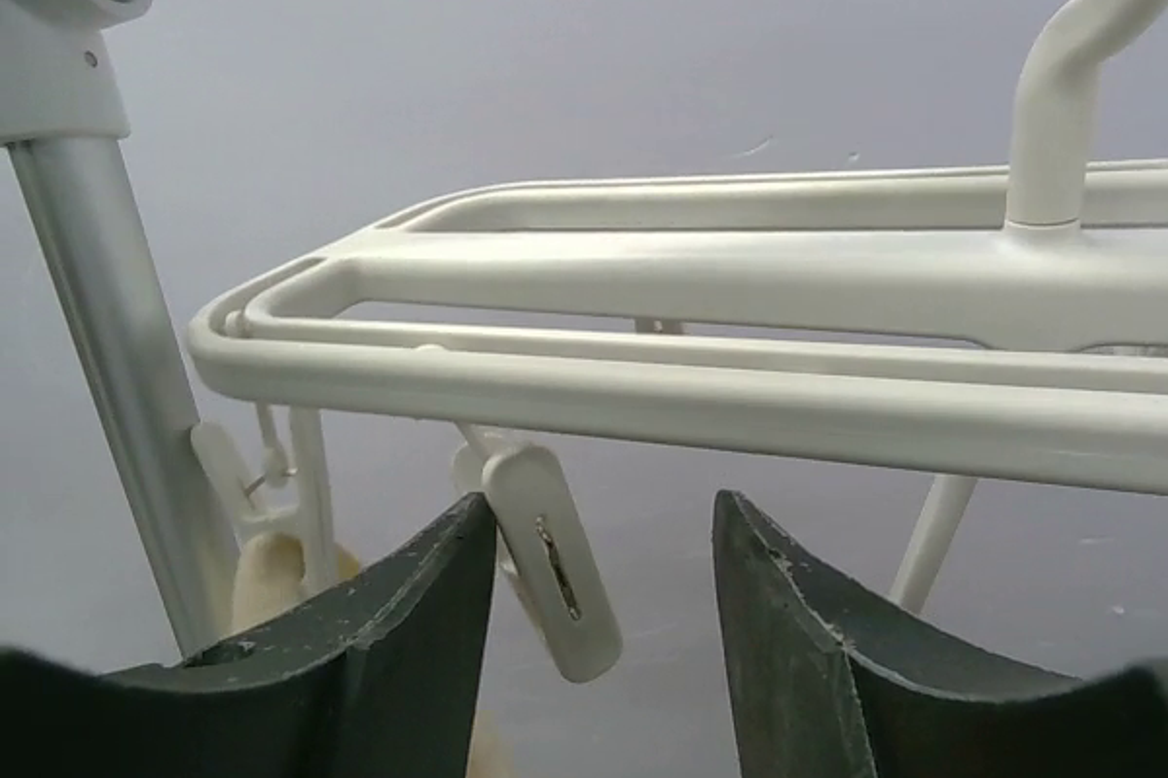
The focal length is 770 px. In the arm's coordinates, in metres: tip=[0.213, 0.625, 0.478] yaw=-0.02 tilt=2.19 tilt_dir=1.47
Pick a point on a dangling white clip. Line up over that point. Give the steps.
Dangling white clip: pixel (555, 565)
Where the gripper would land: (603, 508)
Offset right in the picture ~ -0.010 m
Offset up in the picture ~ -0.009 m
Picture right, in the arm's axes = (cos(yaw), sin(yaw)) = (cos(-0.02), sin(-0.02)) = (1.000, -0.020)
Picture up, in the arm's axes = (-sin(yaw), cos(yaw)) = (0.020, 1.000)
Move = offset right * picture right + offset up * picture up = -0.010 * (1.000, -0.020) + (-0.009) * (0.020, 1.000) = (-0.010, -0.009) m
New position = tip + move = (0.213, 0.625) + (-0.010, -0.009) = (0.203, 0.616) m
Distance to move = sqrt((-0.010)**2 + (-0.009)**2) = 0.013 m
Lined up to begin with (within 0.02 m)? 0.013 < 0.02, so yes
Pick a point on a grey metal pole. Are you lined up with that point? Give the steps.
Grey metal pole: pixel (98, 341)
Where the gripper would land: (603, 508)
Offset right in the picture ~ -0.105 m
Offset up in the picture ~ 0.023 m
Picture right, in the arm's axes = (cos(yaw), sin(yaw)) = (cos(-0.02), sin(-0.02)) = (1.000, -0.020)
Picture up, in the arm's axes = (-sin(yaw), cos(yaw)) = (0.020, 1.000)
Move = offset right * picture right + offset up * picture up = -0.105 * (1.000, -0.020) + 0.023 * (0.020, 1.000) = (-0.105, 0.025) m
New position = tip + move = (0.213, 0.625) + (-0.105, 0.025) = (0.108, 0.650) m
Distance to move = sqrt((-0.105)**2 + 0.025**2) = 0.108 m
Lined up (within 0.02 m)? 0.108 >= 0.02, so no
